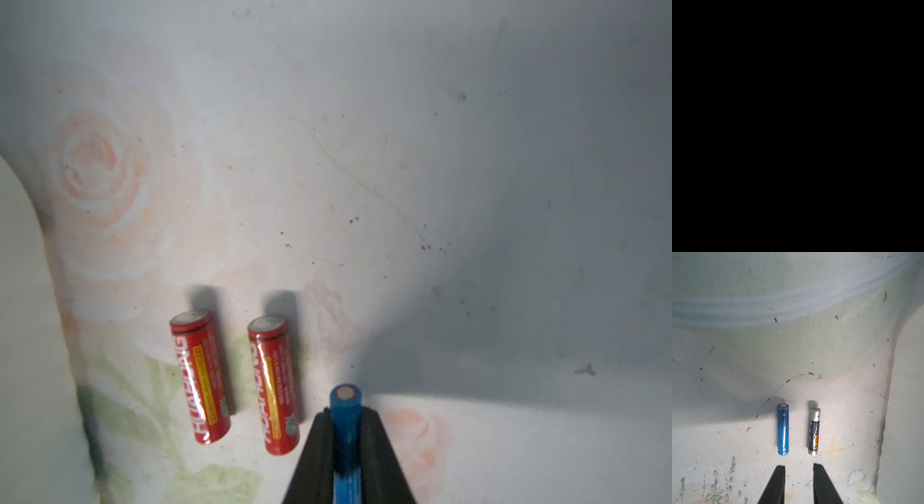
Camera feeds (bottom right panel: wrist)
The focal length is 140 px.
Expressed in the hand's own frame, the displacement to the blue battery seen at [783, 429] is 1.4 cm to the left, 0.0 cm up and 3.0 cm forward.
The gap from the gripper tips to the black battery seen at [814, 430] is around 3.7 cm.
